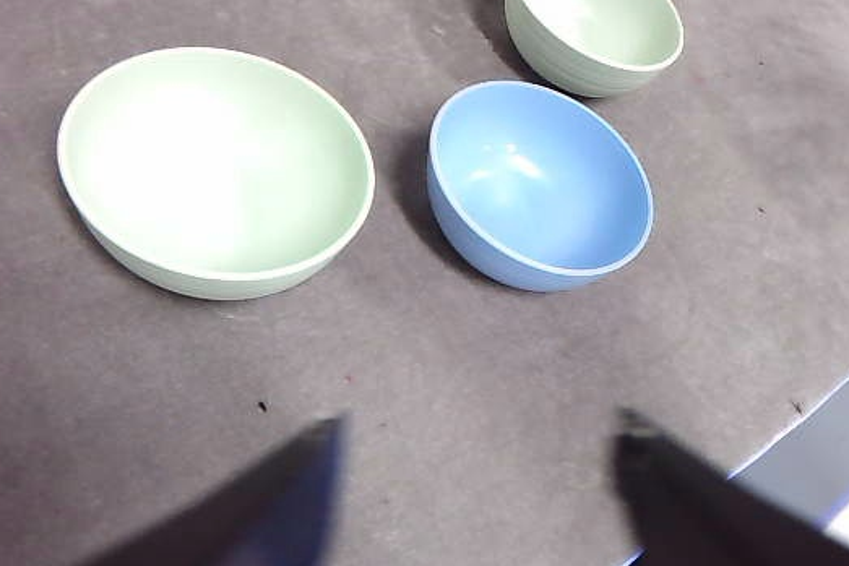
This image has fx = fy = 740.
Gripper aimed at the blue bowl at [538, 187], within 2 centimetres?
no

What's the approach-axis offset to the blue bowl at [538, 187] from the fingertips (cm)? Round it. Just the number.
36

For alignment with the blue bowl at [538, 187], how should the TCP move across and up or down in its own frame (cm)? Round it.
4 to the right, 4 down

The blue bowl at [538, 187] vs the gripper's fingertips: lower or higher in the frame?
higher

